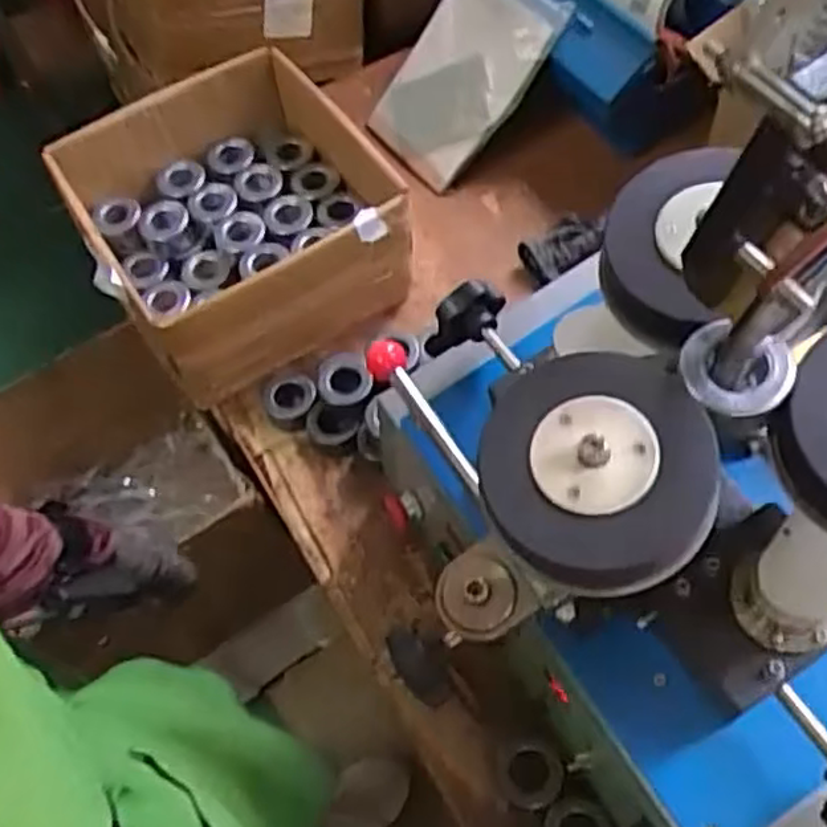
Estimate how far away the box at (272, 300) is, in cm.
102.9
